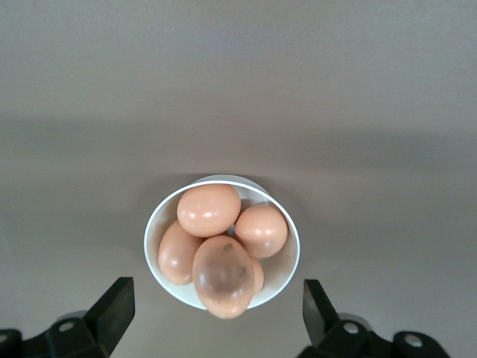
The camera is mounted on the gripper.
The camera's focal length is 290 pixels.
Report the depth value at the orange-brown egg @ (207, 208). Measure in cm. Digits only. 20.5
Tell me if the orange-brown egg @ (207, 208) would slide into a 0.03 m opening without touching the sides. No.
